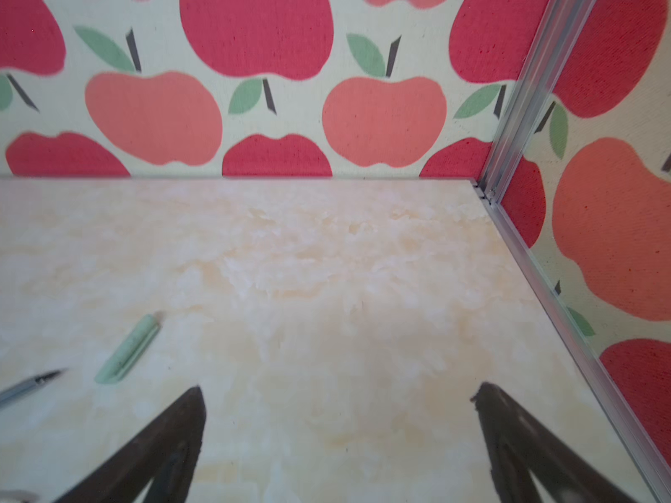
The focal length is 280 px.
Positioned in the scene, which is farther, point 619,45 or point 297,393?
point 619,45

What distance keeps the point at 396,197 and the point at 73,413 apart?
1.298ft

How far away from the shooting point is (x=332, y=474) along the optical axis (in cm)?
20.4

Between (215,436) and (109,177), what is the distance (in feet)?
1.504

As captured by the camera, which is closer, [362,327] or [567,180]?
[362,327]

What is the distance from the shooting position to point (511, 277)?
1.028ft

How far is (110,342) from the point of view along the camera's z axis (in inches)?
10.48

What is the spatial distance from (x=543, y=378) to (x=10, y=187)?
0.702 metres

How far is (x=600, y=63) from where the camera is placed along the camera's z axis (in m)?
0.289

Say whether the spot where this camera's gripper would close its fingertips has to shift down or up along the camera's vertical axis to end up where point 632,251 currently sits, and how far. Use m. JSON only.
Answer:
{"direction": "up", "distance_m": 0.046}

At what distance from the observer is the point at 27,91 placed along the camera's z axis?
1.286 ft

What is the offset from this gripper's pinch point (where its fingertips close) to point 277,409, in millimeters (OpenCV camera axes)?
(-47, 71, 134)

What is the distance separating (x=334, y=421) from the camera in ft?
0.736

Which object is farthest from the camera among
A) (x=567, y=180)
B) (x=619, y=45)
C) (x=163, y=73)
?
(x=163, y=73)

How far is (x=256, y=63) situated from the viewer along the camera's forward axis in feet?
1.220

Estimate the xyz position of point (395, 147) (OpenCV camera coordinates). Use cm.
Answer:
(9.8, -15.9, 44.9)

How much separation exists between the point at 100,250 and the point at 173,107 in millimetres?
211

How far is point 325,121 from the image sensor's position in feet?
1.387

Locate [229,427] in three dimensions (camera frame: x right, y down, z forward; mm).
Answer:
(-80, 125, 222)

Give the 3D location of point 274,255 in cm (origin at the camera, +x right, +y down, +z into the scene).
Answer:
(-7.2, 0.3, 33.7)

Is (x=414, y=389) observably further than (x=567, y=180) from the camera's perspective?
No

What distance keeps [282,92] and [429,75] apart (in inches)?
8.15

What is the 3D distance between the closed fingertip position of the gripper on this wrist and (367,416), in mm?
153

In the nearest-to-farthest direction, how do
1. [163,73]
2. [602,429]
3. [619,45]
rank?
[602,429]
[619,45]
[163,73]

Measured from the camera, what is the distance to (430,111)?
412 millimetres

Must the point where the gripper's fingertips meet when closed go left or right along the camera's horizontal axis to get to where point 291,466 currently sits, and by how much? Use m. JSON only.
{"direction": "left", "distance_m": 0.032}

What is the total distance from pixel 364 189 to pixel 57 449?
0.391m
